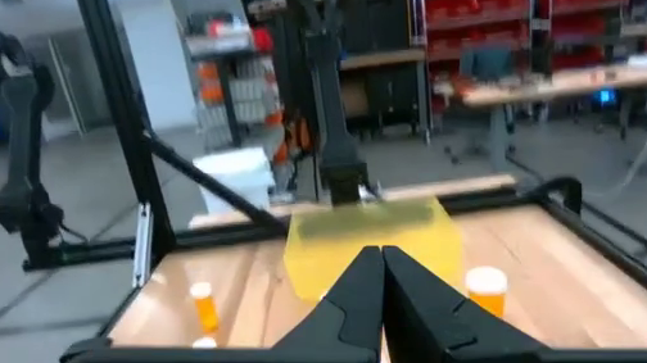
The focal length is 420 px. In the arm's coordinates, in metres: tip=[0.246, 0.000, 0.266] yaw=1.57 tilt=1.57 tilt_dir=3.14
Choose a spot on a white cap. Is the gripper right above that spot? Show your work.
White cap: pixel (485, 278)
Spot straight below the gripper: below the image
Gap right in the image ≈ 0.126 m
Gap up in the image ≈ 0.307 m
Image right, in the arm's axes = (cos(yaw), sin(yaw)) = (cos(1.57), sin(1.57)) = (0.001, 1.000)
Image up, in the arm's axes = (-sin(yaw), cos(yaw)) = (-1.000, 0.001)
Move = gap right × image right + gap up × image up = 0.126 × (0.001, 1.000) + 0.307 × (-1.000, 0.001) = (-0.307, 0.126) m
New position = tip + move = (0.246, 0.000) + (-0.307, 0.126) = (-0.061, 0.126) m
Length of the move = √((-0.307)² + 0.126²) = 0.332 m
Lined up (within 0.02 m)? 0.332 ≥ 0.02, so no
